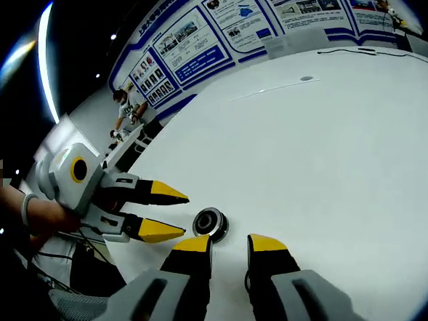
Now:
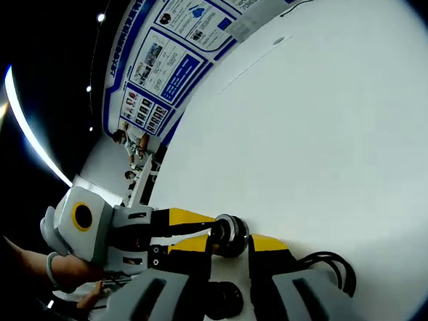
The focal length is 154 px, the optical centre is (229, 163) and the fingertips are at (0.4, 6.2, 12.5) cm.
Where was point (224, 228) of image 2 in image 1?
[211, 219]
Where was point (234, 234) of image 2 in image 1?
[218, 226]
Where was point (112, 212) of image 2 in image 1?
[103, 173]
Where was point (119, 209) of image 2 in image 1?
[109, 172]
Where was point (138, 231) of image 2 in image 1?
[121, 194]
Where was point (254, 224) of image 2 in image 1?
[234, 223]
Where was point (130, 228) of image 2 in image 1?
[115, 189]
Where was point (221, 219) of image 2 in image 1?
[210, 211]
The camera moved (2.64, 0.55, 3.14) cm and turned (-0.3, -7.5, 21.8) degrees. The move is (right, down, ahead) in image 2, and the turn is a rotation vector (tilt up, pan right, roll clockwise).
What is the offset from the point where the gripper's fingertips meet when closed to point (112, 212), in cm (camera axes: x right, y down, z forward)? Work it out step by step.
In image 1: (103, 173)
Lens distortion: too large to triangulate
Depth by eye ≈ 13.7 cm
Right of the camera ≈ -13.7 cm
Down from the camera ≈ 5.8 cm
From the fingertips = (right, down, depth) − fingertips = (-13.7, 5.8, 13.7) − (0.4, 6.2, 12.5) = (-14.1, -0.4, 1.2) cm
If I closed now, would that point be between the fingertips? no
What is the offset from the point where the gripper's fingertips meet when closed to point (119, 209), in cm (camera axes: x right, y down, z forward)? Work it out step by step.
In image 1: (109, 172)
Lens distortion: too large to triangulate
Depth by eye ≈ 14.3 cm
Right of the camera ≈ -13.1 cm
Down from the camera ≈ 5.5 cm
From the fingertips = (right, down, depth) − fingertips = (-13.1, 5.5, 14.3) − (0.4, 6.2, 12.5) = (-13.5, -0.7, 1.8) cm
If I closed now, would that point be between the fingertips? no
